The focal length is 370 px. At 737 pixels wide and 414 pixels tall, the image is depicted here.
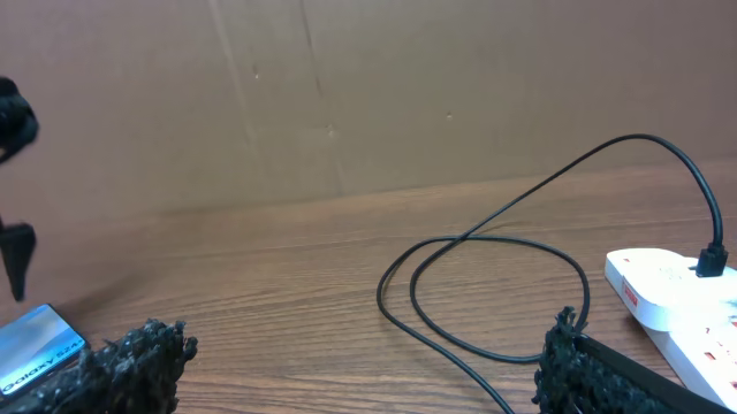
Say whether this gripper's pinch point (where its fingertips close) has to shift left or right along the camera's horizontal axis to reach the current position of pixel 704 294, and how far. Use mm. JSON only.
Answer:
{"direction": "right", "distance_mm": 228}

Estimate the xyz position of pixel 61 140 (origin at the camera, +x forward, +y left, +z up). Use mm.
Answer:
(708, 581, 124)

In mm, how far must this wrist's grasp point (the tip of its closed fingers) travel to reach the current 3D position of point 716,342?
288

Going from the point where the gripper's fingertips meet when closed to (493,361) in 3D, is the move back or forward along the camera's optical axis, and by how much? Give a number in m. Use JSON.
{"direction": "forward", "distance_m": 0.204}

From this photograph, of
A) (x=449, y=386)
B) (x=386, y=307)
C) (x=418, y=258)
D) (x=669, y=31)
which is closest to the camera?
(x=449, y=386)

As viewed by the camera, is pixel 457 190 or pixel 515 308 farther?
pixel 457 190

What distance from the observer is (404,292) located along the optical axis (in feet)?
1.297

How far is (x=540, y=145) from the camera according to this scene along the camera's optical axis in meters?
0.577

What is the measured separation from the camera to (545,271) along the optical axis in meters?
0.383

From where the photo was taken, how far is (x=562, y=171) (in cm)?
54.6

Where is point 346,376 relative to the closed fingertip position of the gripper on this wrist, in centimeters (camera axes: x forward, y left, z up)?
(21.8, 1.6, -10.9)

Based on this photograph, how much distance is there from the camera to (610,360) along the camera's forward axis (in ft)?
0.235

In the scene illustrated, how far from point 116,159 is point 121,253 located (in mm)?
203

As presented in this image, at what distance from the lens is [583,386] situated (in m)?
0.079

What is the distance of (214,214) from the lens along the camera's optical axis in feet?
2.287

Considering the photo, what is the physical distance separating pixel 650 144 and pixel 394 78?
0.394 m

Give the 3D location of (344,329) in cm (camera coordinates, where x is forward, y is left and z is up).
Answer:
(36.3, 2.0, -12.1)

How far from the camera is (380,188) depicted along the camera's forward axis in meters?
0.648

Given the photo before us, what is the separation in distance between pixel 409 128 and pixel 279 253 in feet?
0.919

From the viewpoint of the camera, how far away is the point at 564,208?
48.8 centimetres

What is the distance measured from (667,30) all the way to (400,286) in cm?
49.1

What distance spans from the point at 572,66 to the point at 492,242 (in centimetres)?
28.9

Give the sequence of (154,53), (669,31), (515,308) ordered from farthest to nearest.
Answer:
(154,53) → (669,31) → (515,308)

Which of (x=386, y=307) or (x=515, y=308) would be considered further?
(x=386, y=307)

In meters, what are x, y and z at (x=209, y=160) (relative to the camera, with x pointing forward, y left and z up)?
(0.677, 0.283, 0.082)

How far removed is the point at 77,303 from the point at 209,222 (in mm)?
224

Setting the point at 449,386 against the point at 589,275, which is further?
the point at 589,275
